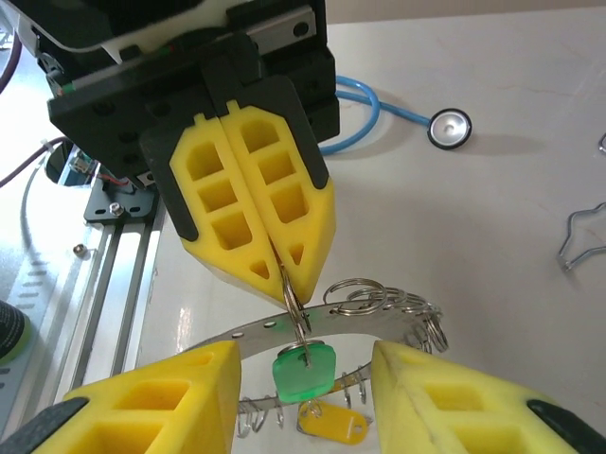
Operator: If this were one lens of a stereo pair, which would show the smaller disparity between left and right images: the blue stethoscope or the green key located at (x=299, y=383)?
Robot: The blue stethoscope.
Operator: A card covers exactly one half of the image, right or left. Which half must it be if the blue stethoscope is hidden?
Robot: Right.
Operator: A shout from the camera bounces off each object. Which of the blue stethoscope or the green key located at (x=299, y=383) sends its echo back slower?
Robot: The blue stethoscope.
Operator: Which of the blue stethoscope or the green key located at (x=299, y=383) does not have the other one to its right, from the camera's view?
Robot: The blue stethoscope.
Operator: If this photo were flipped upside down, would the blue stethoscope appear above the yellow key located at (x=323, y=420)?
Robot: No.
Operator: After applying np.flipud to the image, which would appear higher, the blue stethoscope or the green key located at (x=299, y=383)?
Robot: The green key.
